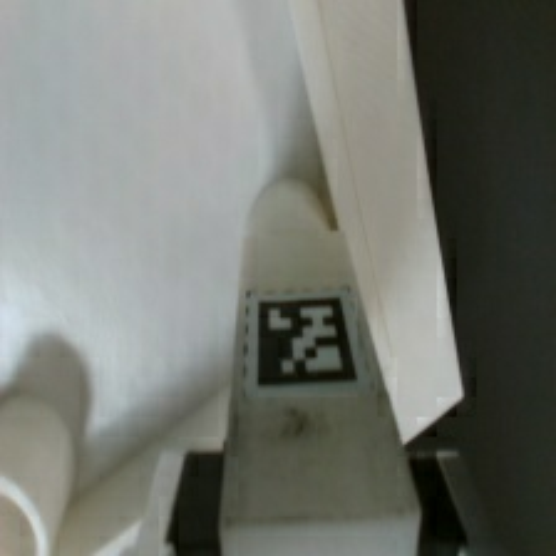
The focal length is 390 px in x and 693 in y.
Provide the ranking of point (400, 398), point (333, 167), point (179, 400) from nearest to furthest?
point (333, 167), point (400, 398), point (179, 400)

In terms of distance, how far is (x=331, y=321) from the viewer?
0.08 metres

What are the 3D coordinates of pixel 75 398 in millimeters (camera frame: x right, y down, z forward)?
(-81, 28, 154)

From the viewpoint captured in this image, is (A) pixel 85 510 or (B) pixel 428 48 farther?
(A) pixel 85 510

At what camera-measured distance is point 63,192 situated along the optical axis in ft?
0.45

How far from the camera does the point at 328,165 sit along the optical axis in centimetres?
11.4

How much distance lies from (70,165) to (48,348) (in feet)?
0.14

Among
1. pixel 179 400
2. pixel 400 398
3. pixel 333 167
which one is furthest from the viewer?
pixel 179 400

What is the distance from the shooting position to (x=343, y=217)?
0.12 m

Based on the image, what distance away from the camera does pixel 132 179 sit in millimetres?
136

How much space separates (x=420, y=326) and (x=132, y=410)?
111mm

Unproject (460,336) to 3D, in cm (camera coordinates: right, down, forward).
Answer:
(7.4, 1.5, 16.4)

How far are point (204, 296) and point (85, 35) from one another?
0.204 feet

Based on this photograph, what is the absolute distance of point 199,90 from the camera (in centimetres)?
13.1

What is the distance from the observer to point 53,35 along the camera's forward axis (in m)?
0.12

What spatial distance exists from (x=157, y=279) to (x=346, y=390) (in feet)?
0.31

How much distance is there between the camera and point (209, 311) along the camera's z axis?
15.0cm

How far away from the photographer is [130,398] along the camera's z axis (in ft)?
0.51

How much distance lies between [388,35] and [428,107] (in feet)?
0.14

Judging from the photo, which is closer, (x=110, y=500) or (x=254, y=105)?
(x=254, y=105)

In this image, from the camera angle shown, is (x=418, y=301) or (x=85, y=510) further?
(x=85, y=510)

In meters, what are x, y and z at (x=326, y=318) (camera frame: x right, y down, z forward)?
(0.009, 0.005, 0.083)

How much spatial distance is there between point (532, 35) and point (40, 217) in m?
0.17
